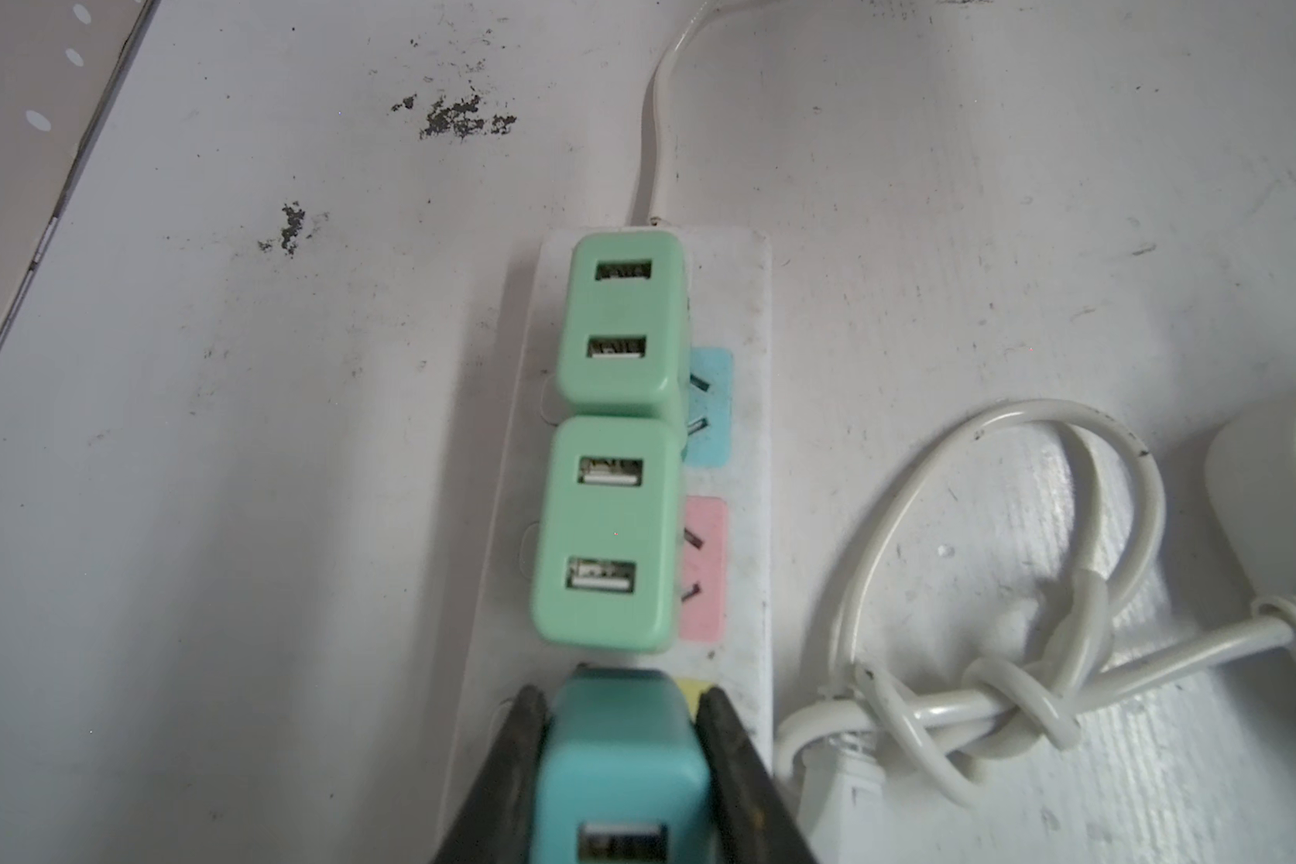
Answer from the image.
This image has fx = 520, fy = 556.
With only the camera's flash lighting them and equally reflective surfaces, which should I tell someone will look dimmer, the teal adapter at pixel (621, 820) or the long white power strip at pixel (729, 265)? the long white power strip
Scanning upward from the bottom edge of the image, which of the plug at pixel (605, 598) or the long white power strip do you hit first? the plug
